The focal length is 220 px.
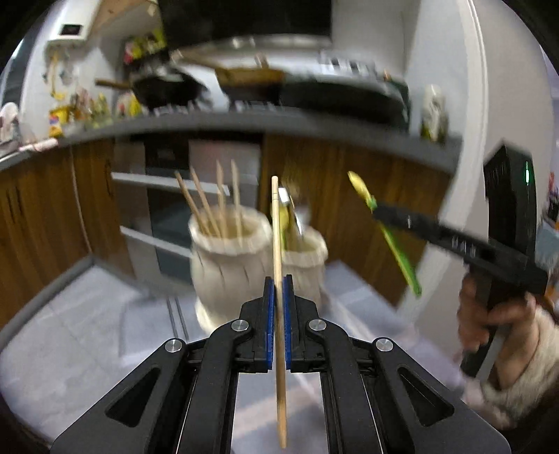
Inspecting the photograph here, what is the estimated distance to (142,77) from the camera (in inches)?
22.30

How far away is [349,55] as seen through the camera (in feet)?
2.345

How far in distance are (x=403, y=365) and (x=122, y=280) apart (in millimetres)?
1245

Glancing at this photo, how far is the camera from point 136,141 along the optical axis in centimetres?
55.7

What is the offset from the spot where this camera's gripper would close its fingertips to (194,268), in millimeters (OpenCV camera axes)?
(-91, 5, 85)

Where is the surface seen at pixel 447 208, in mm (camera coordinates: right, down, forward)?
(375, -50, 372)

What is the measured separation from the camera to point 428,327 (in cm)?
40.3

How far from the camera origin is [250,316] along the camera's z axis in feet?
0.296

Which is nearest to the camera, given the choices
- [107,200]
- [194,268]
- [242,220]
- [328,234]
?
[194,268]

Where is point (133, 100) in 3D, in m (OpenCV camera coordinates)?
(-0.951, -0.848, 0.968)

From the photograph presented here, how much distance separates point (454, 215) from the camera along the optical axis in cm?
34.0

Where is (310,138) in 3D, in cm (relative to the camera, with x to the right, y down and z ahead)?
(6.6, -19.9, 42.9)

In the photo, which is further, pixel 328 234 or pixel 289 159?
pixel 328 234

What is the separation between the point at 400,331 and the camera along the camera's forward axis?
28.3 cm

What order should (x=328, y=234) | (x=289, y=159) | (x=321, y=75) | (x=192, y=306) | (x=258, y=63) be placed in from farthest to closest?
(x=258, y=63), (x=328, y=234), (x=289, y=159), (x=321, y=75), (x=192, y=306)

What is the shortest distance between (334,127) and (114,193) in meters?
0.808

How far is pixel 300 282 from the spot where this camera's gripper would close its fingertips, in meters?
0.130

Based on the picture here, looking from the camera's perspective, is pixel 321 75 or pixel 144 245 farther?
pixel 144 245

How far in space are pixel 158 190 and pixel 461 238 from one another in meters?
0.707

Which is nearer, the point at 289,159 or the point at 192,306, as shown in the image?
the point at 192,306

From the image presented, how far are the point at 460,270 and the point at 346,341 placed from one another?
44.7 cm

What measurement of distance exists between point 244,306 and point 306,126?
0.392 m

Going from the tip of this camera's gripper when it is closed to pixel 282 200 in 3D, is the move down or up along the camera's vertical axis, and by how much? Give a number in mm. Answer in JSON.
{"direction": "up", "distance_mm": 77}

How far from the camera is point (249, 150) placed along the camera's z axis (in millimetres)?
473

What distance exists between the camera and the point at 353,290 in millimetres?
374

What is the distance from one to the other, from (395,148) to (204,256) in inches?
15.63

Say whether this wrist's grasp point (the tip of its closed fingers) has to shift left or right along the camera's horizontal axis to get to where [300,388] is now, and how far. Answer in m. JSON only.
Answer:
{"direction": "right", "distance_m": 0.024}
